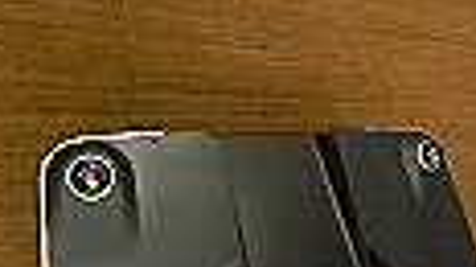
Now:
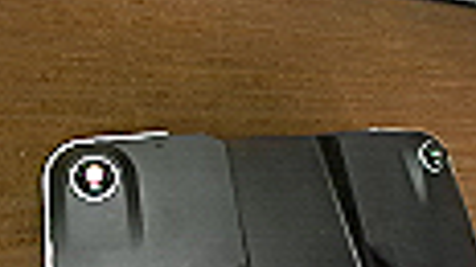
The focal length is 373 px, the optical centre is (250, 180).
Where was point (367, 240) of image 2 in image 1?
[363, 238]
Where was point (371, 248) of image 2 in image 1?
[367, 246]
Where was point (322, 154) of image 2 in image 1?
[318, 151]
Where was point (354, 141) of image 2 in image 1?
[351, 140]
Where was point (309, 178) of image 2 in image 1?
[306, 177]
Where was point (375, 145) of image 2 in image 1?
[371, 145]
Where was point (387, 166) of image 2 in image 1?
[384, 164]
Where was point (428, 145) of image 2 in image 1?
[425, 145]
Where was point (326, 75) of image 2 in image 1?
[323, 73]
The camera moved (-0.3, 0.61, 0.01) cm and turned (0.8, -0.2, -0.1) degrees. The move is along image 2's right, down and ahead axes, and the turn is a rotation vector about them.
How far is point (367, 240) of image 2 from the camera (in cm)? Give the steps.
In image 1: (363, 238)
Lens distortion: small
Corrected for the turn = (363, 238) rotated by (-0.8, 0.2, 0.1) degrees = (365, 244)
Shift in y = 244 − 240 = 4 px, too small to triangulate
Estimated depth ≈ 54.8 cm
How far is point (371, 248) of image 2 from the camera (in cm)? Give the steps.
In image 1: (367, 246)
Lens distortion: small
Corrected for the turn = (367, 246) rotated by (-0.8, 0.2, 0.1) degrees = (369, 252)
Shift in y = 252 − 248 = 4 px, too small to triangulate
Estimated depth ≈ 54.6 cm
